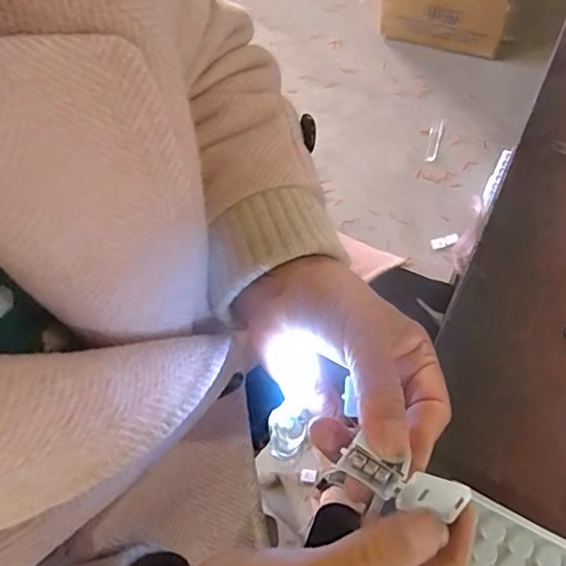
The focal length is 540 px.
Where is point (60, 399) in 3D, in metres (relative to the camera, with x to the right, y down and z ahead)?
(-0.076, 0.040, 0.209)

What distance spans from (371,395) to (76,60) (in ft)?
0.579

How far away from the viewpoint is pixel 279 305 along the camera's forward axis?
0.275 meters

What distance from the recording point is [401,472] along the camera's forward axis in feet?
0.721

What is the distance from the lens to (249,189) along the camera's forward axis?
30.4 cm

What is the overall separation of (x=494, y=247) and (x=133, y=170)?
227mm

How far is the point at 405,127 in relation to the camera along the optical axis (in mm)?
1139

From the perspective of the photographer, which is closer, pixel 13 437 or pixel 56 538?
pixel 13 437

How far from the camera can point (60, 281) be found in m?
0.224

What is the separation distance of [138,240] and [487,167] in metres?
1.006

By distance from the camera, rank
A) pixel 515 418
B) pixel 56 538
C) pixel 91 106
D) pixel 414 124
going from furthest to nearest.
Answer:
pixel 414 124 → pixel 515 418 → pixel 56 538 → pixel 91 106

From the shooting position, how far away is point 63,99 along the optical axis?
21.2cm

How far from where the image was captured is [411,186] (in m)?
1.116

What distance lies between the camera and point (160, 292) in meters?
0.265

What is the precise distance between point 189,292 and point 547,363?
8.63 inches

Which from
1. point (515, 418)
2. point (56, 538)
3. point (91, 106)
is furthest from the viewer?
point (515, 418)

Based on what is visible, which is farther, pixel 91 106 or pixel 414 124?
pixel 414 124

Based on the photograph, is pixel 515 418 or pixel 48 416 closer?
pixel 48 416

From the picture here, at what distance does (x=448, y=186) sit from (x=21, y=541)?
1.025m

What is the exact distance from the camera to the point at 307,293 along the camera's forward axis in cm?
26.8

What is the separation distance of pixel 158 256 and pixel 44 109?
7.8 cm

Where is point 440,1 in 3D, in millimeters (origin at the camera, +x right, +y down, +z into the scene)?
(313, -561, 987)

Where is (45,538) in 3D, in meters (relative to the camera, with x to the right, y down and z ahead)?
(-0.092, 0.100, 0.243)
